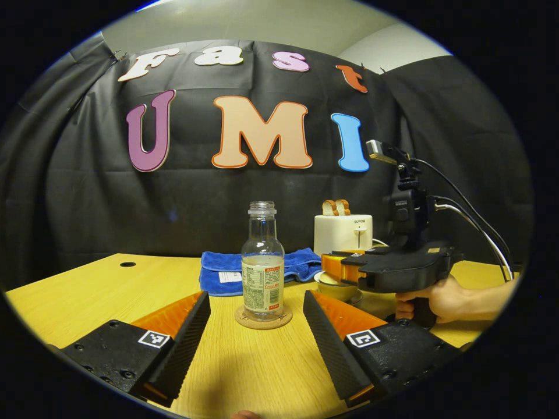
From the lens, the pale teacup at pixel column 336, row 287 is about 24.7 cm away.
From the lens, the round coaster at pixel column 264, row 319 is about 22.1 cm away.
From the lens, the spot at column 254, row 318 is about 22.2 cm away.
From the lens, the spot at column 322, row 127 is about 65.2 cm away.
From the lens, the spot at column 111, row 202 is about 46.3 cm away.
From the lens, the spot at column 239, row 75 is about 55.0 cm away.
